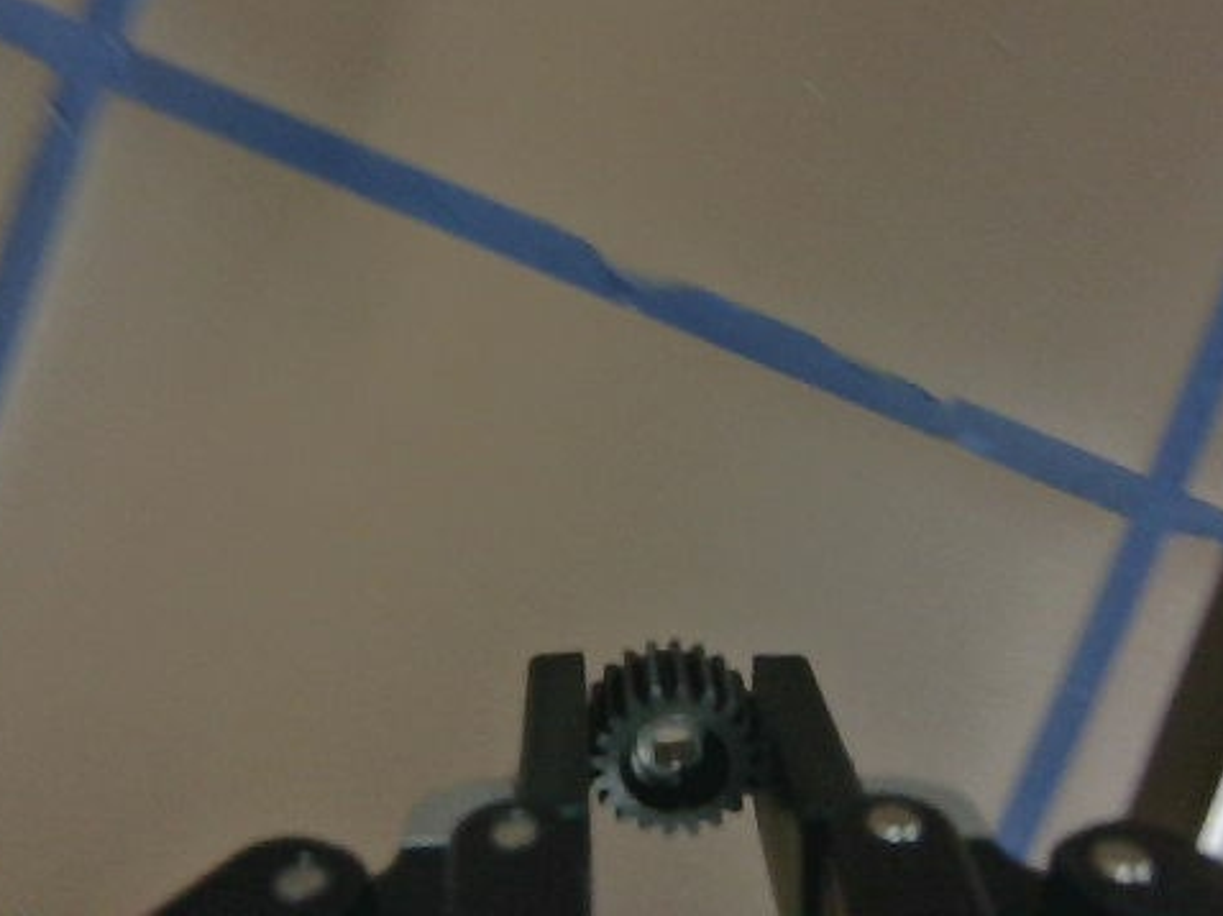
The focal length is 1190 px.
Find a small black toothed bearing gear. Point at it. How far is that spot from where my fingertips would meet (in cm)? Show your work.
Where the fingertips would meet: at (668, 730), depth ≈ 16.0 cm
Small black toothed bearing gear: at (674, 730), depth ≈ 14.9 cm
Forward = object depth - fingertip depth = 14.9 - 16.0 = -1.1 cm
Right of the fingertips ≈ 0.0 cm
Down from the fingertips ≈ -0.4 cm
Total distance = sqrt(forward^2 + right^2 + down^2) = sqrt((-1.1)^2 + 0.0^2 + (-0.4)^2) = 1.2 cm
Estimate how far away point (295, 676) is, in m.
0.26
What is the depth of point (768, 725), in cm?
14.1
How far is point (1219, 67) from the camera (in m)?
0.26
